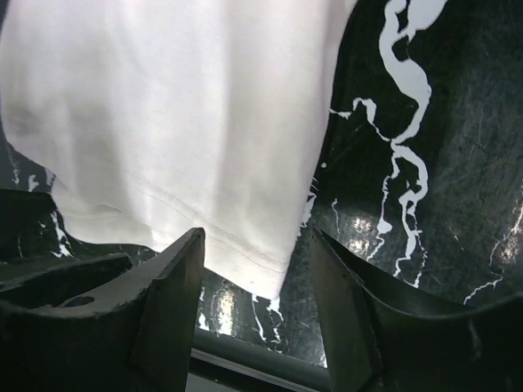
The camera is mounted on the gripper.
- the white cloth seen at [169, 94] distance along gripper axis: 7 centimeters
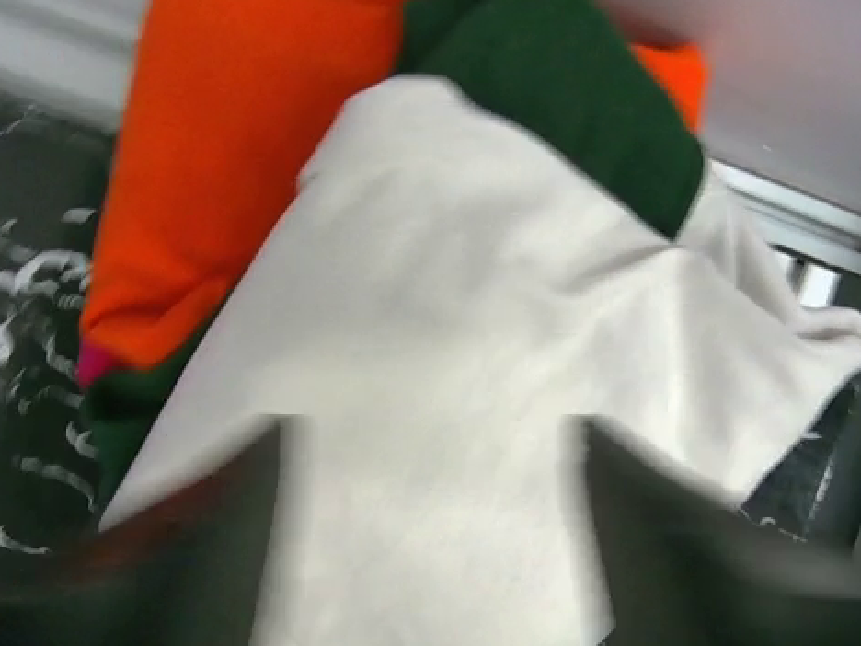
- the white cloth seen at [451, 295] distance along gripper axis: 6 centimeters
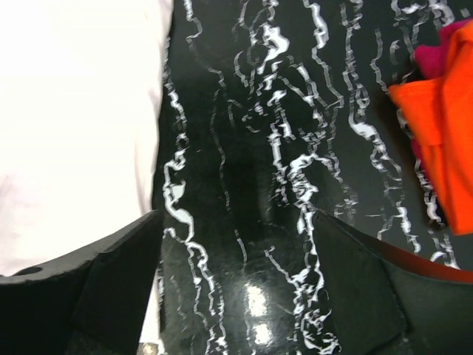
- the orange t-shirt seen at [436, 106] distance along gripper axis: 16 centimeters
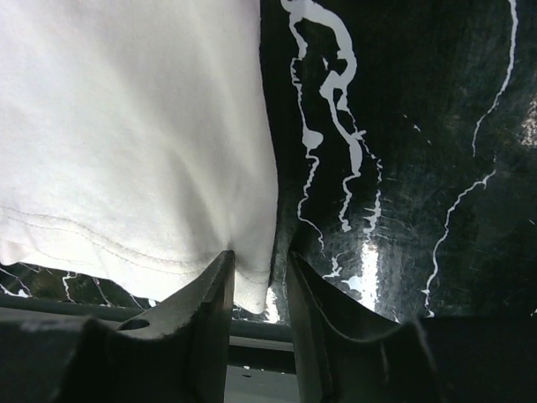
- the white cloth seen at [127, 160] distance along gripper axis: 2 centimeters
